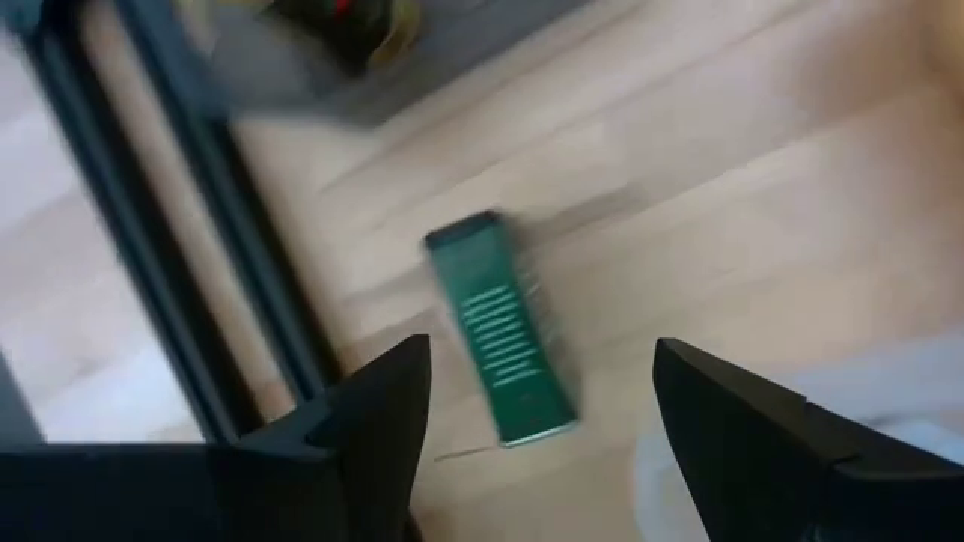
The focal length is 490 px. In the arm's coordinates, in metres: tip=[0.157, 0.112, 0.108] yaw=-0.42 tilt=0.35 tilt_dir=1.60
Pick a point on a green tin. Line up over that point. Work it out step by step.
Green tin: at (502, 350)
Spot straight below the gripper: (545, 322)
Error right in the image ≈ -0.015 m
Error up in the image ≈ -0.009 m
Image right, in the arm's axes = (cos(yaw), sin(yaw)) = (cos(-0.42), sin(-0.42)) = (0.913, -0.408)
Image up, in the arm's axes = (-sin(yaw), cos(yaw)) = (0.408, 0.913)
Move = error right * image right + error up * image up = -0.015 * (0.913, -0.408) + (-0.009) * (0.408, 0.913) = (-0.017, -0.002) m
New position = tip + move = (0.157, 0.112) + (-0.017, -0.002) = (0.140, 0.110) m
Distance to move = sqrt((-0.017)^2 + (-0.002)^2) = 0.017 m
Lined up before the move (within 0.02 m)? 0.017 < 0.02, so yes
